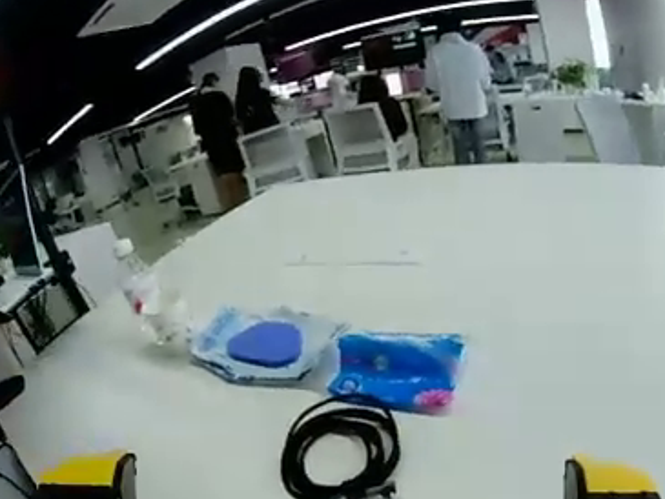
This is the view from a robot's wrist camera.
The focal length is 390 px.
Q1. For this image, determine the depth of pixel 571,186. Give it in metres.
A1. Estimated at 0.752 metres.

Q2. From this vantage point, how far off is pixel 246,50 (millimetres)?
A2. Close to 5441 millimetres.

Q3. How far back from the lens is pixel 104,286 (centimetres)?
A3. I'd say 202.7 centimetres.

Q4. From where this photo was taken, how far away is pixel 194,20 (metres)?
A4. 4.014 metres from the camera.

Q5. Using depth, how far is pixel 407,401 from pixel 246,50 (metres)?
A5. Somewhere around 6.263 metres.

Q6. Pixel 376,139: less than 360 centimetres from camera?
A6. Yes.

